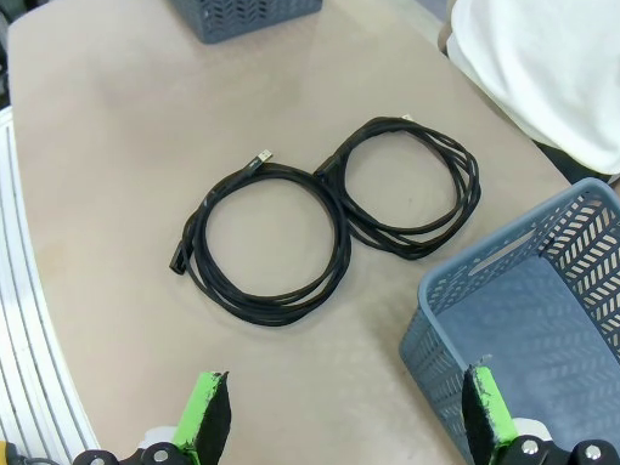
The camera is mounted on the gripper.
1. What's the distance from my viewpoint to the point at (403, 98) in centimeters? Round it.
About 54cm.
2. What's the depth to the point at (142, 120) in centimeters? Round it.
It's 52cm away.
3. How far does the camera sit from the point at (507, 294) in centimeters? Round it.
I'd estimate 41cm.
4. Distance between the point at (507, 294) and the point at (142, 120) please
Use centimeters. Round it.
My estimate is 47cm.
5. how far away is the point at (535, 111) from the camera in this shot
Use centimeters. Round it.
It's 50cm away.
6. i need the depth for the point at (18, 362)
Use centimeters. Round it.
That's 50cm.
7. depth of the point at (255, 375)
Use centimeters. Round it.
38cm, roughly.
